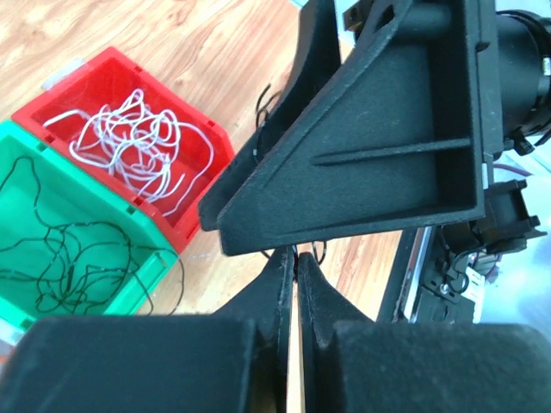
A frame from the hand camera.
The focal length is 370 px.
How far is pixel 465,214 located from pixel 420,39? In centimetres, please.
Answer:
5.6 centimetres
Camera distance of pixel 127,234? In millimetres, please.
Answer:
Approximately 368 millimetres.
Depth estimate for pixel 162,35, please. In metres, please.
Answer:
Pixel 162,35 sits about 0.498 metres away.
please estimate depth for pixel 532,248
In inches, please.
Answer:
About 25.1 inches from the camera.
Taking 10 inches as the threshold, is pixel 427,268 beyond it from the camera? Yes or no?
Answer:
yes
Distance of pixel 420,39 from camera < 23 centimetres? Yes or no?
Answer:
yes
